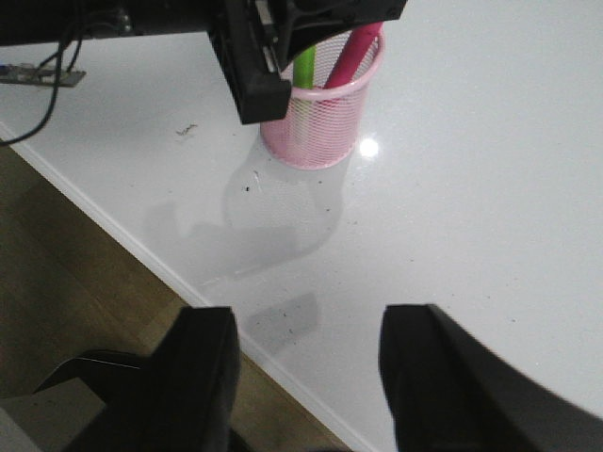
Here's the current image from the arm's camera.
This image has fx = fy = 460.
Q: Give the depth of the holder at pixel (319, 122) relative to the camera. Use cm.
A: 31.5 cm
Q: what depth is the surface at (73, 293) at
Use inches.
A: 44.3 in
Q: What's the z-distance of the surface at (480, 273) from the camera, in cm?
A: 34.1 cm
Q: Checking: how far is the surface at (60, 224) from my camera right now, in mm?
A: 1194 mm
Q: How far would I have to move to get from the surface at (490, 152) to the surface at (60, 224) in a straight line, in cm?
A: 111.8 cm
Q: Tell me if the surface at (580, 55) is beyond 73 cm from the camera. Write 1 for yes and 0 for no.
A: 0
